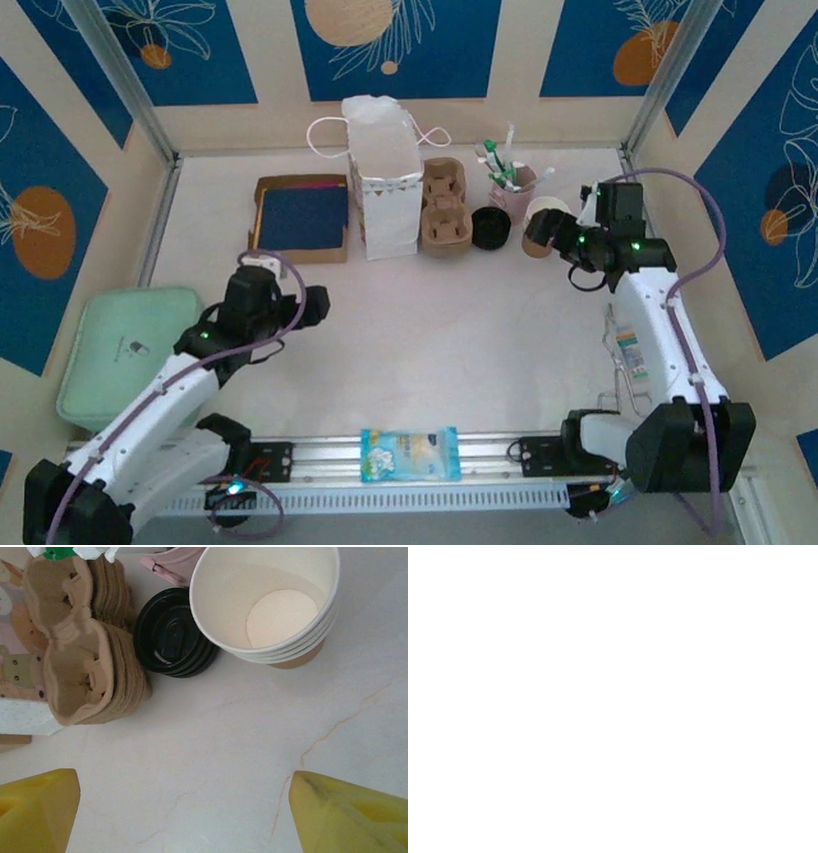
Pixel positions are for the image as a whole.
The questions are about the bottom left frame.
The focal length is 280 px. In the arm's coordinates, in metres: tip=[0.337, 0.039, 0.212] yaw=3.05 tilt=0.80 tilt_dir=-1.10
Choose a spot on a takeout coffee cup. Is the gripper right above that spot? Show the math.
Takeout coffee cup: pixel (267, 593)
Where the gripper would land: (282, 752)
Gap right in the picture ≈ 0.003 m
Gap up in the picture ≈ 0.139 m
Picture right, in the arm's axes = (cos(yaw), sin(yaw)) = (cos(3.05), sin(3.05)) = (-0.996, 0.091)
Picture up, in the arm's axes = (-sin(yaw), cos(yaw)) = (-0.091, -0.996)
Move = gap right · picture right + gap up · picture up = 0.003 · (-0.996, 0.091) + 0.139 · (-0.091, -0.996) = (-0.016, -0.138) m
New position = tip + move = (0.337, 0.039) + (-0.016, -0.138) = (0.321, -0.099) m
Distance to move = √((-0.016)² + (-0.138)²) = 0.139 m
Lined up (within 0.02 m)? 0.139 ≥ 0.02, so no
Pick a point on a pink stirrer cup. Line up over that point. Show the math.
Pink stirrer cup: pixel (190, 547)
Where the gripper would land: (282, 752)
Gap right in the picture ≈ -0.044 m
Gap up in the picture ≈ 0.166 m
Picture right, in the arm's axes = (cos(yaw), sin(yaw)) = (cos(3.05), sin(3.05)) = (-0.996, 0.091)
Picture up, in the arm's axes = (-sin(yaw), cos(yaw)) = (-0.091, -0.996)
Move = gap right · picture right + gap up · picture up = -0.044 · (-0.996, 0.091) + 0.166 · (-0.091, -0.996) = (0.029, -0.169) m
New position = tip + move = (0.337, 0.039) + (0.029, -0.169) = (0.366, -0.130) m
Distance to move = √(0.029² + (-0.169)²) = 0.171 m
Lined up already (within 0.02 m)? 0.171 ≥ 0.02, so no
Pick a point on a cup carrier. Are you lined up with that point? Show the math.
Cup carrier: pixel (85, 663)
Where the gripper would land: (282, 752)
Gap right in the picture ≈ -0.211 m
Gap up in the picture ≈ 0.100 m
Picture right, in the arm's axes = (cos(yaw), sin(yaw)) = (cos(3.05), sin(3.05)) = (-0.996, 0.091)
Picture up, in the arm's axes = (-sin(yaw), cos(yaw)) = (-0.091, -0.996)
Move = gap right · picture right + gap up · picture up = -0.211 · (-0.996, 0.091) + 0.100 · (-0.091, -0.996) = (0.201, -0.119) m
New position = tip + move = (0.337, 0.039) + (0.201, -0.119) = (0.538, -0.080) m
Distance to move = √(0.201² + (-0.119)²) = 0.234 m
Lined up (within 0.02 m)? 0.234 ≥ 0.02, so no
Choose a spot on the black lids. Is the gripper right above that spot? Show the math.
Black lids: pixel (172, 635)
Where the gripper would land: (282, 752)
Gap right in the picture ≈ -0.106 m
Gap up in the picture ≈ 0.127 m
Picture right, in the arm's axes = (cos(yaw), sin(yaw)) = (cos(3.05), sin(3.05)) = (-0.996, 0.091)
Picture up, in the arm's axes = (-sin(yaw), cos(yaw)) = (-0.091, -0.996)
Move = gap right · picture right + gap up · picture up = -0.106 · (-0.996, 0.091) + 0.127 · (-0.091, -0.996) = (0.094, -0.136) m
New position = tip + move = (0.337, 0.039) + (0.094, -0.136) = (0.431, -0.097) m
Distance to move = √(0.094² + (-0.136)²) = 0.165 m
Lined up (within 0.02 m)? 0.165 ≥ 0.02, so no
